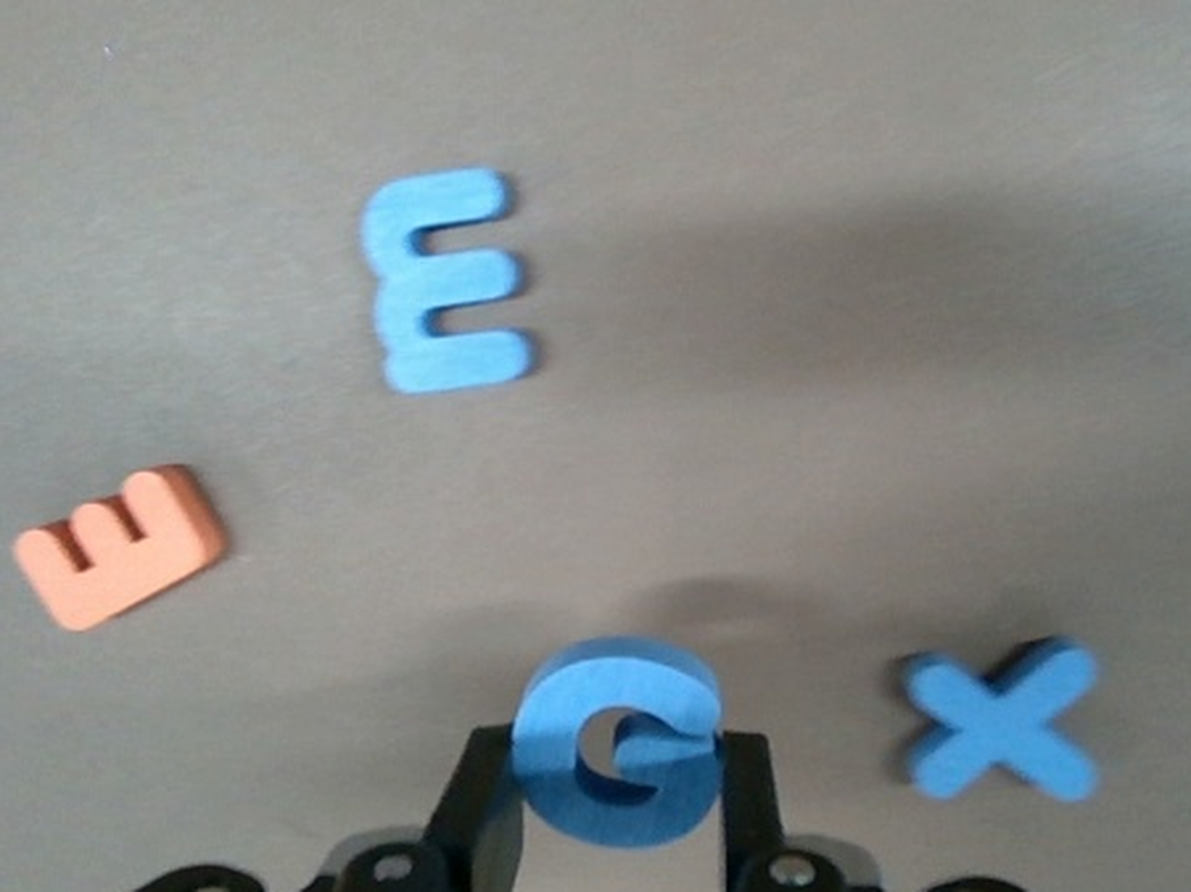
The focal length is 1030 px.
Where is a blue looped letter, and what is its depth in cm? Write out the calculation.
Pixel: (664, 745)
Opposite edges: (616, 637), (616, 845)
Size in the image = 845 - 637 = 208 px
Actual size: about 3.2 cm
Depth = focal length * actual size / size in the image = 1030 * 3.2 / 208 = 15.8 cm
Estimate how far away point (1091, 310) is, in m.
0.181
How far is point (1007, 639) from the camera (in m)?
0.190
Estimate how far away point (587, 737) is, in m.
0.193
